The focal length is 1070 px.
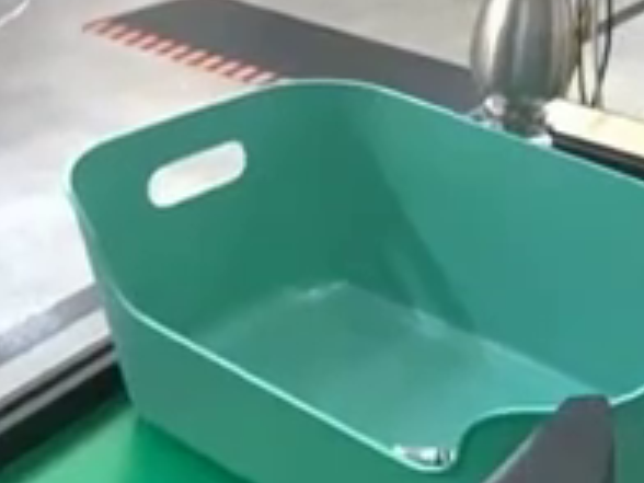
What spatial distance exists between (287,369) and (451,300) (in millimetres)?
94

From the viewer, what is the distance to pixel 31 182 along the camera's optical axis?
2.615 m

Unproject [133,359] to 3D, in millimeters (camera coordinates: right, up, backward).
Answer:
(-76, -50, -479)

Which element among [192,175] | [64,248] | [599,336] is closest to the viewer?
[599,336]

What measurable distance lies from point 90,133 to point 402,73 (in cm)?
92.0

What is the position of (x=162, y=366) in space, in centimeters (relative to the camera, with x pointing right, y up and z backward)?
(-6.2, -5.2, -46.2)

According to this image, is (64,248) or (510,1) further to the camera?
(64,248)

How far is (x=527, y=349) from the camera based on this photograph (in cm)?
54.4

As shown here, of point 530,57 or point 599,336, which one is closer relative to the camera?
point 599,336

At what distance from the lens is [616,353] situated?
0.506m

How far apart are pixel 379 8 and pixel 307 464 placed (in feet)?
11.338

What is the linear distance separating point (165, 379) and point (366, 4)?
11.290 feet

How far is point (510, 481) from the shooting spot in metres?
0.083

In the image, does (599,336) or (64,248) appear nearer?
(599,336)

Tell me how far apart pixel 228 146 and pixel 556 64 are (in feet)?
0.601

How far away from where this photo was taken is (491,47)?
1.934ft

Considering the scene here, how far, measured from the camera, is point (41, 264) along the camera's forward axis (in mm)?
2300

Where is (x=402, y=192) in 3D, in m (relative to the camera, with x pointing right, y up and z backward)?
(0.044, 0.026, -0.574)

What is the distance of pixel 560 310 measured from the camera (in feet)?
1.722

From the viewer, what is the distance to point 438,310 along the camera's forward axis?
577mm

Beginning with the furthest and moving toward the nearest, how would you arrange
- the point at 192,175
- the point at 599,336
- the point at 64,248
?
the point at 64,248 → the point at 192,175 → the point at 599,336

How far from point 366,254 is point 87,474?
0.621 feet

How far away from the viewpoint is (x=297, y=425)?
412mm
